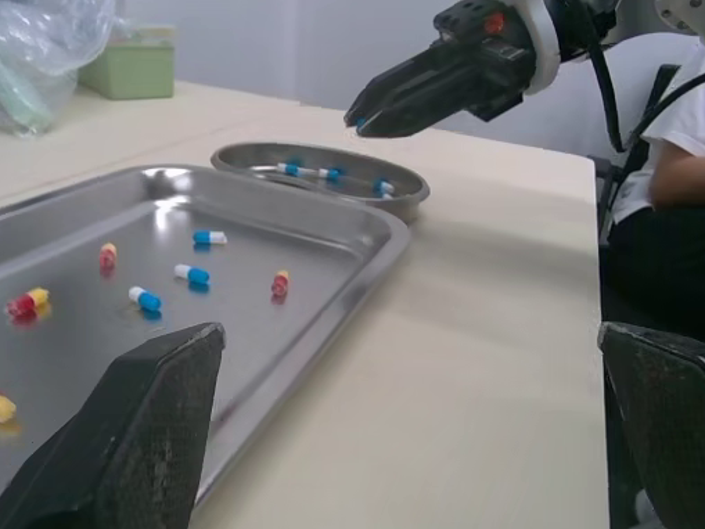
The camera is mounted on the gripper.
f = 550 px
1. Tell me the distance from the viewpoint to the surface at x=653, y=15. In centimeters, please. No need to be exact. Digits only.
31
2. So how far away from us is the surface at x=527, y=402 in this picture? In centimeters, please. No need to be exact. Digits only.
24
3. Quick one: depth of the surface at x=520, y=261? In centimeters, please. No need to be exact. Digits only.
37
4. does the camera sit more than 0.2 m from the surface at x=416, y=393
yes
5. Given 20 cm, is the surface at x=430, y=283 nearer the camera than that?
no
